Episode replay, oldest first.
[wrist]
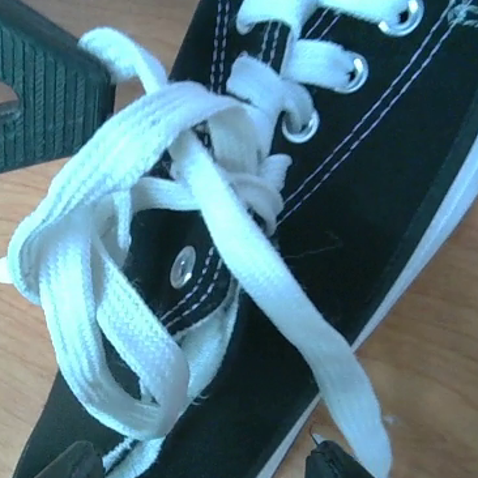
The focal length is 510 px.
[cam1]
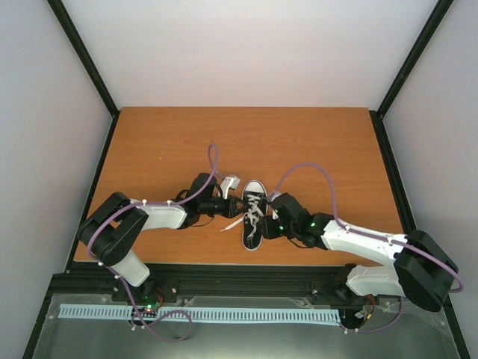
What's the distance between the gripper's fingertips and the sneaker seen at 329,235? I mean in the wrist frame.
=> Measured at the fingertips, my distance to the sneaker seen at 329,235 is 0.063 meters.
